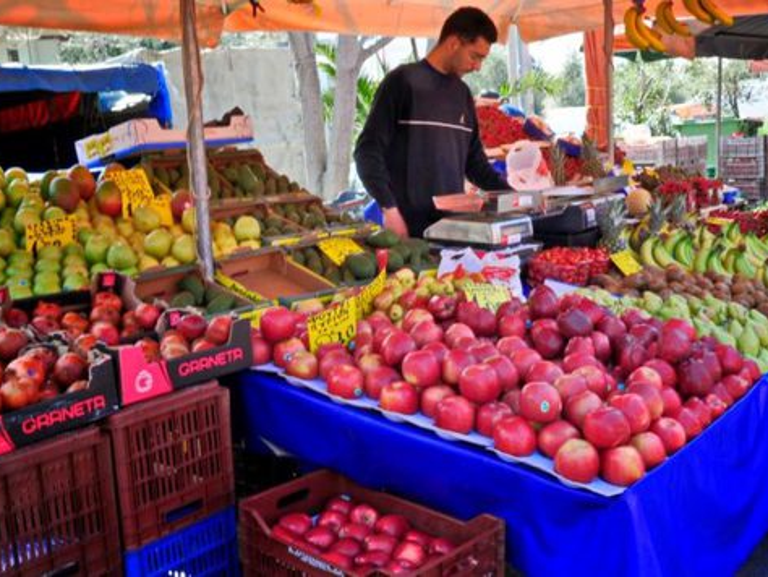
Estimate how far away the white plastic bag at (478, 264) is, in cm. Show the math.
Edges: (440, 255), (521, 277)
Real size ≈ 38.3 cm
Apparent size = √((521 − 440)² + (277 − 255)²) = 84 px
Focal length ≈ 800 px
Distance from the camera = focal length × real size / apparent size = 800 × 38.3 / 84 = 364.8 cm
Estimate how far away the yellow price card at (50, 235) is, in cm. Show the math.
Edges: (25, 236), (75, 229)
Real size ≈ 23.8 cm
Apparent size = √((75 − 25)² + (236 − 229)²) = 50 px
Distance from the camera = focal length × real size / apparent size = 800 × 23.8 / 50 = 380.8 cm
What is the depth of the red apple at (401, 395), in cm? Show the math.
Edges: (379, 398), (419, 397)
Real size ≈ 12.2 cm
Apparent size = √((419 − 379)² + (398 − 397)²) = 40 px
Distance from the camera = focal length × real size / apparent size = 800 × 12.2 / 40 = 244.0 cm
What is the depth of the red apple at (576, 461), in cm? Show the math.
Edges: (553, 461), (599, 461)
Real size ≈ 11.8 cm
Apparent size = 599 − 553 = 46 px
Distance from the camera = focal length × real size / apparent size = 800 × 11.8 / 46 = 205.2 cm
